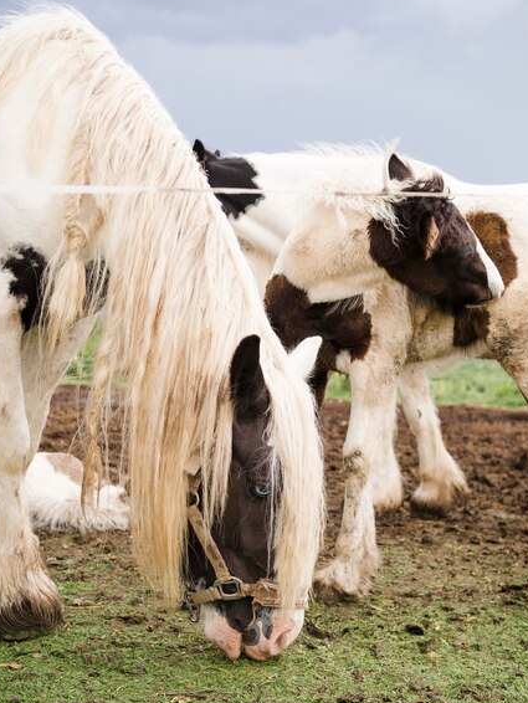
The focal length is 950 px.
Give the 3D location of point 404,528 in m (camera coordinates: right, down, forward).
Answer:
(0.88, 1.11, 5.95)

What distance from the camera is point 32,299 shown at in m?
3.66

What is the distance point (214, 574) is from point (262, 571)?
179 millimetres

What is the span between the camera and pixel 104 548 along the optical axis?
5302 mm

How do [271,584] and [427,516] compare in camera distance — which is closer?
[271,584]

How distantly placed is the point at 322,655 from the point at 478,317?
1801mm

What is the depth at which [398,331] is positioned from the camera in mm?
4738

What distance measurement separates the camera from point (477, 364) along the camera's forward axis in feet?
62.4

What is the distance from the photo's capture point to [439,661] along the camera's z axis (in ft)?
12.2

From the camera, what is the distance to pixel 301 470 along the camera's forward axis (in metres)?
3.04

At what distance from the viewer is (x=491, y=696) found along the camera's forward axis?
134 inches

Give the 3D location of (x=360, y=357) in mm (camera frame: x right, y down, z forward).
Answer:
(482, 28, 4741)

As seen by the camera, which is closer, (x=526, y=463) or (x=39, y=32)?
(x=39, y=32)

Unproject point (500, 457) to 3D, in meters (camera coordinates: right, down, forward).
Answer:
(1.98, 0.89, 8.02)

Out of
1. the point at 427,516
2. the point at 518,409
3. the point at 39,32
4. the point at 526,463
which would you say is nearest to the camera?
the point at 39,32

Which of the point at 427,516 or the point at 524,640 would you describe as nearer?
the point at 524,640

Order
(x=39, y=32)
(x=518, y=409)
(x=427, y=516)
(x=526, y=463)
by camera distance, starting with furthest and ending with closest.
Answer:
(x=518, y=409), (x=526, y=463), (x=427, y=516), (x=39, y=32)

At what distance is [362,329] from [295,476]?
1795 millimetres

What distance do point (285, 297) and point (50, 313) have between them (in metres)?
1.64

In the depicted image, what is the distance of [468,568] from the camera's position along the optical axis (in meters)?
5.06

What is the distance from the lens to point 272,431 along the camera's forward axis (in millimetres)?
3085

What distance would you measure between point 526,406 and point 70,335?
905cm

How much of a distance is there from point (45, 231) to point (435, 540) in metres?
3.15
